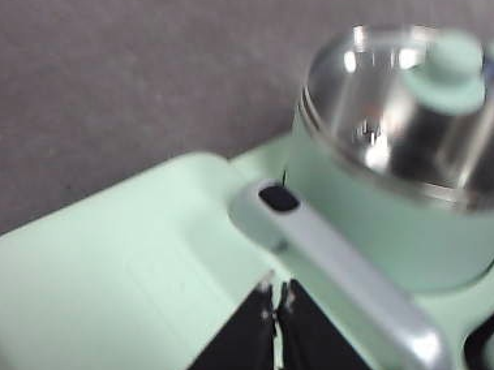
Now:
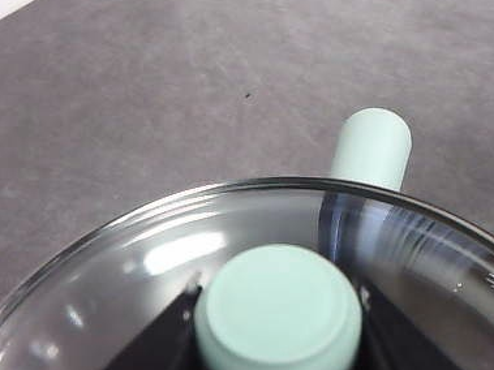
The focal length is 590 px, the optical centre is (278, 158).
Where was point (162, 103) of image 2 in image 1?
[370, 18]
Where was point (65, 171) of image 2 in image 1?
[303, 33]
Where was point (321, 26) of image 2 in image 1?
out of view
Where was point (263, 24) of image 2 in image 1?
out of view
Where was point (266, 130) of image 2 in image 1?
hidden
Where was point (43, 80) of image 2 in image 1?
out of view
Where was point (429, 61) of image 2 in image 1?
out of view
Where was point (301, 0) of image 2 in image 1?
out of view
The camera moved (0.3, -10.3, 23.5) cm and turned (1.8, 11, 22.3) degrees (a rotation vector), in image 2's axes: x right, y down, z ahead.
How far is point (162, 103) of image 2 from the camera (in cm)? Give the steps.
Same point in image 1: (370, 18)
Lens distortion: small
Without the rotation = (370, 18) rotated by (-1.8, -11, -22.3) degrees = (203, 35)
Disparity in y = 35 - 103 = -68 px
Pixels from centre = 35 - 158 = -123 px
Depth = (focal length * move down - pixels from centre * move ahead) / disparity = (590 * (-10.3) - (-123) * 23.5) / (-68) = (-6077 - (-2890.5)) / (-68) = -3186.5 / (-68) = 46.9 cm
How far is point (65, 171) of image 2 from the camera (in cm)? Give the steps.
Same point in image 1: (303, 33)
Lens distortion: small
Without the rotation = (303, 33) rotated by (-1.8, -11, -22.3) degrees = (145, 72)
Disparity in y = 72 - 171 = -99 px
Pixels from centre = 72 - 158 = -86 px
Depth = (focal length * move down - pixels from centre * move ahead) / disparity = (590 * (-10.3) - (-86) * 23.5) / (-99) = (-6077 - (-2021)) / (-99) = -4056 / (-99) = 41.0 cm
